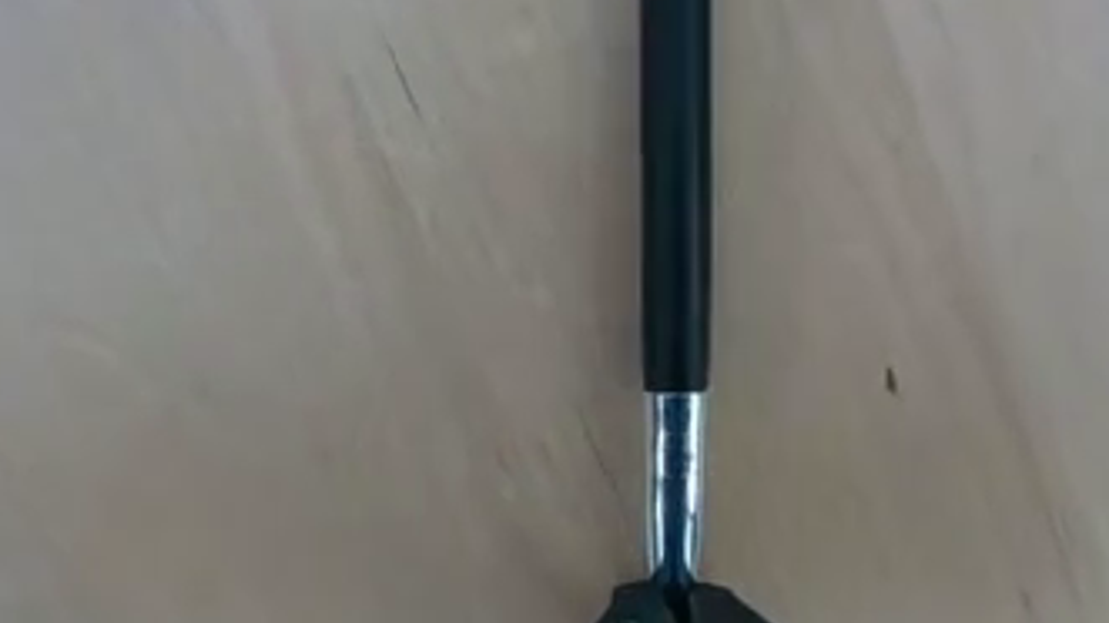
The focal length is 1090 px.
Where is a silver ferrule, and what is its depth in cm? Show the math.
Position in the image: (671, 406)
Edges: (676, 393), (676, 581)
Apparent size = 581 - 393 = 188 px
Physical size ≈ 1.9 cm
Depth = focal length × physical size / apparent size = 1090 × 1.9 / 188 = 11.0 cm
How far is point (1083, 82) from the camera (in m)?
0.099
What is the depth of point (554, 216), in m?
0.100
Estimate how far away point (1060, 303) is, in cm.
10.4
